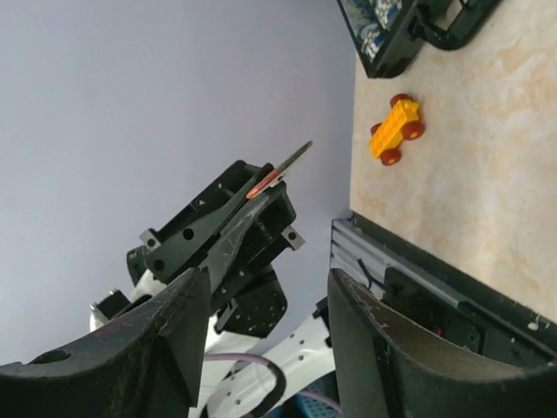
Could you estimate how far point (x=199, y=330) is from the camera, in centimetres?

12.2cm

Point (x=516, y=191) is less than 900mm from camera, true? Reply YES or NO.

YES

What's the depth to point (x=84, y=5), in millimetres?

607mm

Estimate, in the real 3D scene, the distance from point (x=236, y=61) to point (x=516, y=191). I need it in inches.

18.9in

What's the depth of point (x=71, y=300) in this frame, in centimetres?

71.5cm

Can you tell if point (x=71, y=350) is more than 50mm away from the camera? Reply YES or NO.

YES

